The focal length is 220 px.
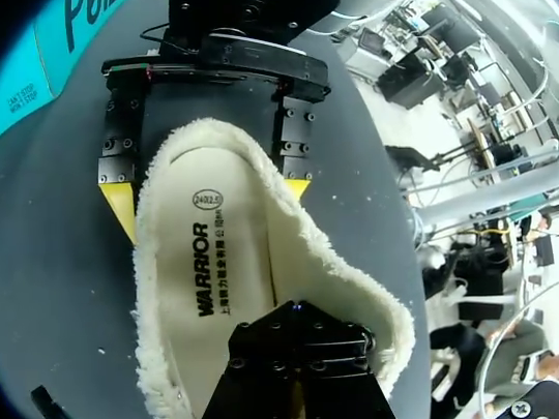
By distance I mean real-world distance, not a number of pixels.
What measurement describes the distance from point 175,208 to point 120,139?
5.0 cm

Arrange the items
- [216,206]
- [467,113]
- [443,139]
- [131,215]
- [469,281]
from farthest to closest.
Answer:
[467,113] > [443,139] > [469,281] > [216,206] > [131,215]

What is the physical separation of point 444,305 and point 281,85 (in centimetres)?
202.5

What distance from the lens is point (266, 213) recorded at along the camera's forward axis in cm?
12.2

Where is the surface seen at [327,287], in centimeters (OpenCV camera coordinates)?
(2.1, 3.4, 9.0)

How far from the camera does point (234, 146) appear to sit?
12.4 cm

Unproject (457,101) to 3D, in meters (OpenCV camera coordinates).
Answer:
(3.094, -2.040, 2.592)

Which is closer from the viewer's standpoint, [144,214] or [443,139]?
[144,214]

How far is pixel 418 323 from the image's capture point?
0.20m

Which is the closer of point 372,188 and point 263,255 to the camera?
point 263,255

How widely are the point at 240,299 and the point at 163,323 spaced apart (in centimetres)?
4.6

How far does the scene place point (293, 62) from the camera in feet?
0.35

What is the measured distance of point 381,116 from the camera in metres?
1.61

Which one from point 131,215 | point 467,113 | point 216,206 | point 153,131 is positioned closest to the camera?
point 131,215

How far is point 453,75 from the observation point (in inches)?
82.33

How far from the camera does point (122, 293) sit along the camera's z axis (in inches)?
4.15

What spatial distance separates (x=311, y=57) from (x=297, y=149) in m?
0.06

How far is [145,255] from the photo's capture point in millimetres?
93

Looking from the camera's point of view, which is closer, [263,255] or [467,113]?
[263,255]

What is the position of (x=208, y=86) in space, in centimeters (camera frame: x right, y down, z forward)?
(-6.7, -11.5, 17.4)

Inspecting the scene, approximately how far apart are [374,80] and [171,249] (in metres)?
2.24

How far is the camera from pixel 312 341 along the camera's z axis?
69mm

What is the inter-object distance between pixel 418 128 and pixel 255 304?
255.3cm
